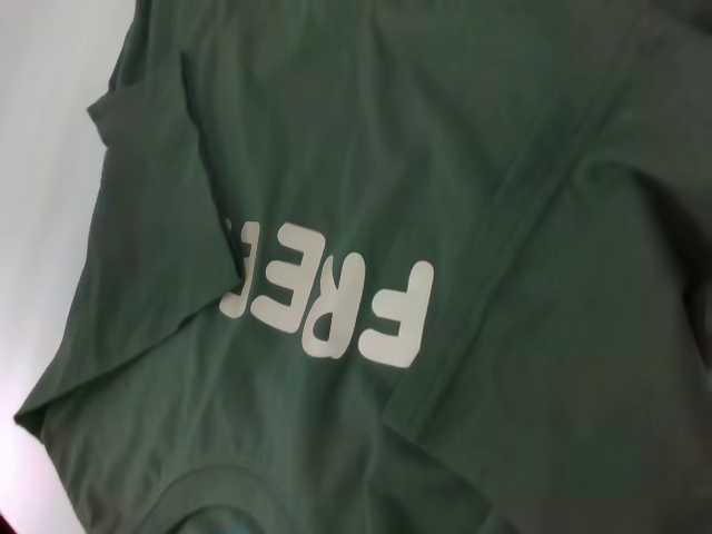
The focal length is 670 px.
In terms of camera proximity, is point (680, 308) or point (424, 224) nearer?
point (680, 308)

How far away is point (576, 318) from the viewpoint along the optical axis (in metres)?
0.231

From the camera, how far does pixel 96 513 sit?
1.384 feet

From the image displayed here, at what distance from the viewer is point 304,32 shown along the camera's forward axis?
1.211 ft

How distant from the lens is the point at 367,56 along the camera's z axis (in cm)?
33.1

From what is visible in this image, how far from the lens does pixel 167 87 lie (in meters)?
0.444

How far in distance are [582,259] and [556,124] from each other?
0.056m

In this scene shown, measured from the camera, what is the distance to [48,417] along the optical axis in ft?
1.553

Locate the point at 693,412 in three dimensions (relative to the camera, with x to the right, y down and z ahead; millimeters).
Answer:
(99, 43, 204)

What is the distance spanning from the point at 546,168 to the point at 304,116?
0.485 feet

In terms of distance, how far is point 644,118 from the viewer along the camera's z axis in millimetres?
235

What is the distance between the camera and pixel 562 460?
0.228m

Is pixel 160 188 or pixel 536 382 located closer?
pixel 536 382

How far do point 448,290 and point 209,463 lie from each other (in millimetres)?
173

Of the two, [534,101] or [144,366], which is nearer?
[534,101]

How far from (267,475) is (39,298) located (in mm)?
300

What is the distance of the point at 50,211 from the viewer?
1.805 ft

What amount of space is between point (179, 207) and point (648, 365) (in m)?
0.293

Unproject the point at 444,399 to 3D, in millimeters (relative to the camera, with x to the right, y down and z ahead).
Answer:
(32, 51, 266)

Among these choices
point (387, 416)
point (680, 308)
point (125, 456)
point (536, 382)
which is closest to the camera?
point (680, 308)

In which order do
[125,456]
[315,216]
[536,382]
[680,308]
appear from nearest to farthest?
[680,308]
[536,382]
[315,216]
[125,456]

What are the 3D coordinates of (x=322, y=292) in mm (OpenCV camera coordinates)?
(-20, 11, 328)

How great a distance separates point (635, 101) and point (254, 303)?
0.690ft
